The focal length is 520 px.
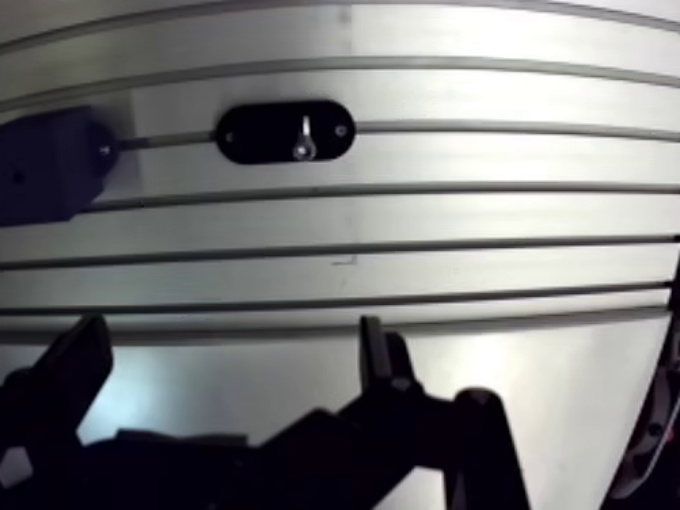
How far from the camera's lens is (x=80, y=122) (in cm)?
35.4

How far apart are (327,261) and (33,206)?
0.785 feet

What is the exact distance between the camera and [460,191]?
1.357ft

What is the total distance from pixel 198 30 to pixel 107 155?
12.1cm

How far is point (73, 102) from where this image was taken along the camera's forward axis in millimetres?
370

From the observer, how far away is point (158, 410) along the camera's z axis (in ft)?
1.576

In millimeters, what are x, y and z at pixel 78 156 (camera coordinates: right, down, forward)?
(-196, -75, 351)

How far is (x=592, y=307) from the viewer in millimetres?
460

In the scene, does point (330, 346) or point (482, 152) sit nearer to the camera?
point (482, 152)

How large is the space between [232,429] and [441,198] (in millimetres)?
300

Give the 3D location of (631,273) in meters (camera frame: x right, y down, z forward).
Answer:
(0.282, 0.016, 0.446)

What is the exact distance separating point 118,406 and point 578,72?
1.737 ft

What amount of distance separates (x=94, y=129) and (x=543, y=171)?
36.4 cm

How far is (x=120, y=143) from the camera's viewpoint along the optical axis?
39.0 centimetres

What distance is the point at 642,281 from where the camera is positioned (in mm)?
450

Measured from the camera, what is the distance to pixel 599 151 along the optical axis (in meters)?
0.399

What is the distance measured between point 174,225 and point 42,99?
16.1 centimetres

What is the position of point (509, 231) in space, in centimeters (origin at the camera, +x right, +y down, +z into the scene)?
(14.4, -2.1, 42.6)

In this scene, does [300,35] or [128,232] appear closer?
[300,35]

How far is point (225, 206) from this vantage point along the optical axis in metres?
0.411

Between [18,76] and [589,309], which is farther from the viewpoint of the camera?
[589,309]
